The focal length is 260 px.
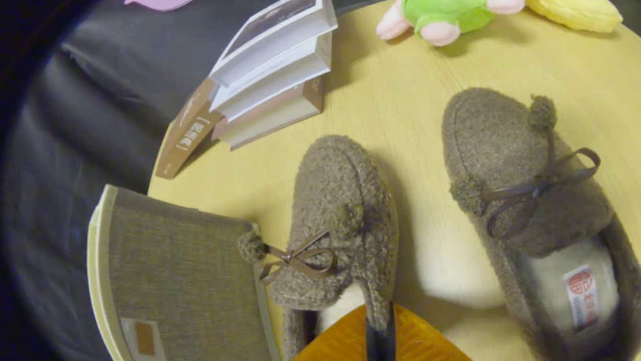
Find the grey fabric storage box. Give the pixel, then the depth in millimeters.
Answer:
(185, 277), 181 millimeters

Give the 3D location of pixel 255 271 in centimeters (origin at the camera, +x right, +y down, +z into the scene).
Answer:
(-7.5, 10.8, 25.5)

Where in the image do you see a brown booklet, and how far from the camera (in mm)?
(187,129), 380 mm

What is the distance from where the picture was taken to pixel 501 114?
0.12 meters

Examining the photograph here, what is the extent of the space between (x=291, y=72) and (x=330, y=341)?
289 millimetres

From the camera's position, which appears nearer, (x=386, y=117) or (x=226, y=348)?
(x=226, y=348)

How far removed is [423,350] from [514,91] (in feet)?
0.85

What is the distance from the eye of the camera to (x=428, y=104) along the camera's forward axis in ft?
0.76

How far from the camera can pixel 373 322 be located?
0.11 m

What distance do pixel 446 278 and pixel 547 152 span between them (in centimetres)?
12.3

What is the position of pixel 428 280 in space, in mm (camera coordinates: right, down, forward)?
(76, 84, 162)

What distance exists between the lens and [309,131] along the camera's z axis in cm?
30.4

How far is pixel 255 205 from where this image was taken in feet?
0.99

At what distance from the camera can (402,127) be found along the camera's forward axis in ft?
0.77

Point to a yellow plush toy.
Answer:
(571, 1)

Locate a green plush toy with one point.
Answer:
(454, 1)

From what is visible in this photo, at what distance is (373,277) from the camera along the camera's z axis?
0.388 ft

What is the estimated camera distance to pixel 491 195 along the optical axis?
0.331 ft

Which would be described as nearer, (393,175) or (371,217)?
(371,217)

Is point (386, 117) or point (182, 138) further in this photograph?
point (182, 138)

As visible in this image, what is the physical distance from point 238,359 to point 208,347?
3.6cm
